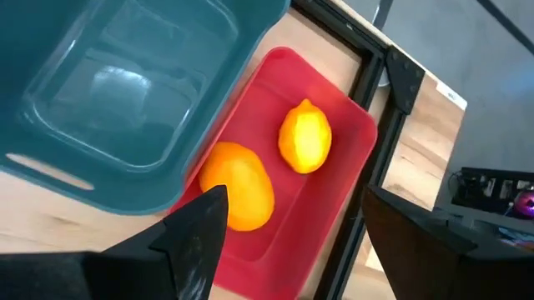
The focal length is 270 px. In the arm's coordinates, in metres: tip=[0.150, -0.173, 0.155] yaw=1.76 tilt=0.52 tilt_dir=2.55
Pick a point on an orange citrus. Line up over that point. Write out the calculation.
Orange citrus: at (238, 185)
Where the gripper would land: (231, 175)
Offset right in the image ≈ 0.006 m
Offset up in the image ≈ -0.008 m
Image right, in the arm's axes = (cos(yaw), sin(yaw)) = (cos(1.76), sin(1.76)) = (-0.188, 0.982)
Image up, in the arm's axes = (-sin(yaw), cos(yaw)) = (-0.982, -0.188)
Move = offset right × image right + offset up × image up = 0.006 × (-0.188, 0.982) + (-0.008) × (-0.982, -0.188) = (0.007, 0.007) m
Target = tip + move = (0.150, -0.173) + (0.007, 0.007) = (0.157, -0.166) m
Length of the move = √(0.007² + 0.007²) = 0.010 m
Lined up already (within 0.02 m)? 0.010 < 0.02, so yes
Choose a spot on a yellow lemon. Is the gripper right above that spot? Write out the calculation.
Yellow lemon: at (304, 137)
Where the gripper would land: (231, 175)
Offset right in the image ≈ 0.071 m
Offset up in the image ≈ 0.032 m
Image right, in the arm's axes = (cos(yaw), sin(yaw)) = (cos(1.76), sin(1.76)) = (-0.188, 0.982)
Image up, in the arm's axes = (-sin(yaw), cos(yaw)) = (-0.982, -0.188)
Move = offset right × image right + offset up × image up = 0.071 × (-0.188, 0.982) + 0.032 × (-0.982, -0.188) = (-0.045, 0.064) m
Target = tip + move = (0.150, -0.173) + (-0.045, 0.064) = (0.105, -0.109) m
Length of the move = √((-0.045)² + 0.064²) = 0.078 m
Lined up (within 0.02 m)? 0.078 ≥ 0.02, so no
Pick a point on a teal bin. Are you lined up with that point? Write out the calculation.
Teal bin: at (126, 83)
Where the gripper would land: (231, 175)
Offset right in the image ≈ -0.080 m
Offset up in the image ≈ 0.075 m
Image right, in the arm's axes = (cos(yaw), sin(yaw)) = (cos(1.76), sin(1.76)) = (-0.188, 0.982)
Image up, in the arm's axes = (-sin(yaw), cos(yaw)) = (-0.982, -0.188)
Move = offset right × image right + offset up × image up = -0.080 × (-0.188, 0.982) + 0.075 × (-0.982, -0.188) = (-0.059, -0.093) m
Target = tip + move = (0.150, -0.173) + (-0.059, -0.093) = (0.091, -0.266) m
Length of the move = √((-0.059)² + (-0.093)²) = 0.110 m
Lined up (within 0.02 m)? 0.110 ≥ 0.02, so no
